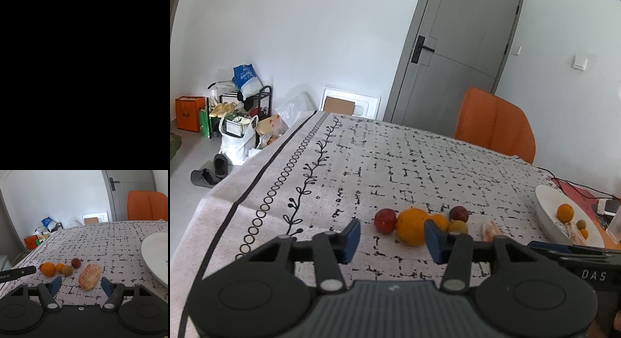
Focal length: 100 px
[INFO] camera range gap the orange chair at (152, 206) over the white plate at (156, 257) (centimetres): 35.4
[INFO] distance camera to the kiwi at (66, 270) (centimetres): 22.3
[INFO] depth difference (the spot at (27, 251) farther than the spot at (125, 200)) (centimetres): 103.8
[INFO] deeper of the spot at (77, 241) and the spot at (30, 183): spot at (30, 183)
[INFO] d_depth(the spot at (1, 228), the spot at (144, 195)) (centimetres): 121.4
